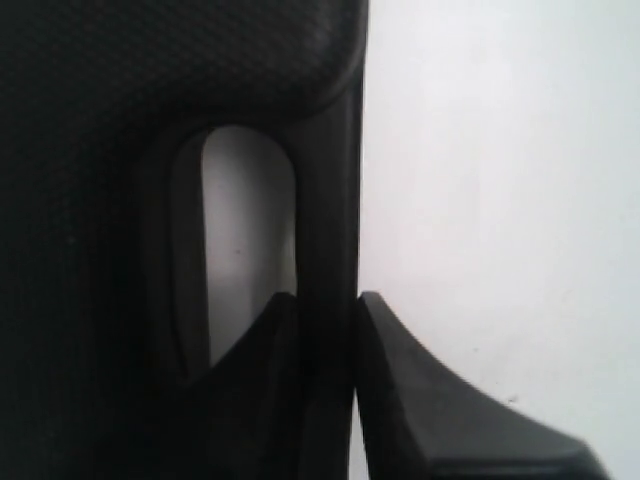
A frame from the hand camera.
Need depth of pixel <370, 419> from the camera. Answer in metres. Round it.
0.06 m
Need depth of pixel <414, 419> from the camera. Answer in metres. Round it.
0.06 m
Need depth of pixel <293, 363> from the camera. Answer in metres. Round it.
0.08 m
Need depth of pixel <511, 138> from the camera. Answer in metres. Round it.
0.15 m
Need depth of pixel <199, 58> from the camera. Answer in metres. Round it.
0.09 m
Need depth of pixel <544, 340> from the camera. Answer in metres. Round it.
0.17 m
